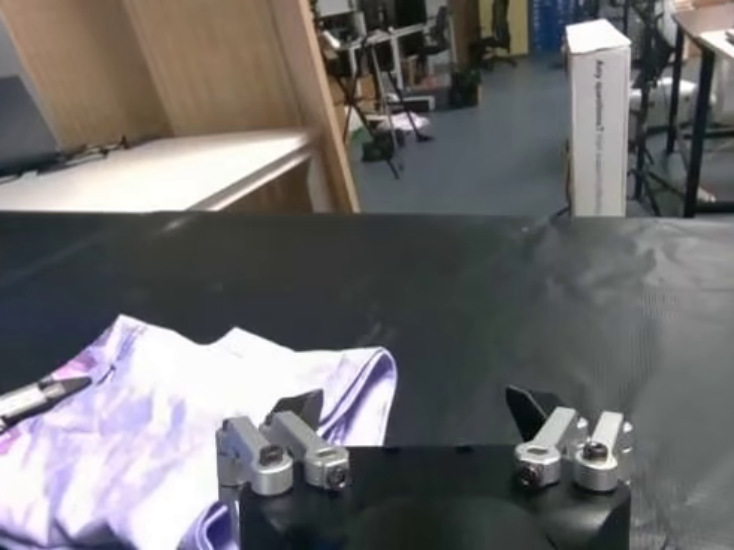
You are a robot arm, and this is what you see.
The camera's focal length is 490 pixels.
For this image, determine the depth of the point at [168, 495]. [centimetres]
25.9 centimetres.
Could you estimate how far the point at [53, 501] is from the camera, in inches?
10.9 inches.
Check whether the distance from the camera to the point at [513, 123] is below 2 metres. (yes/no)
No.
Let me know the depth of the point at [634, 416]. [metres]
0.293 metres.
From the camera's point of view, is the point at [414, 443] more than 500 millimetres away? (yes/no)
No.
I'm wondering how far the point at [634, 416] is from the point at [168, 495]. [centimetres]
27.3 centimetres.
